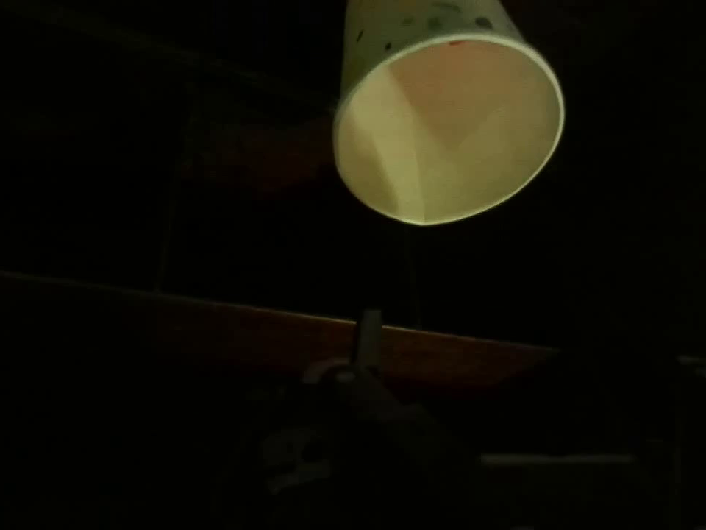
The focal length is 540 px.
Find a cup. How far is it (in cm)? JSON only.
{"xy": [447, 129], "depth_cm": 23.4}
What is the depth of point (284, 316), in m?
0.236
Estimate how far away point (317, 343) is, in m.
0.259
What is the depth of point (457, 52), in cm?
22.3
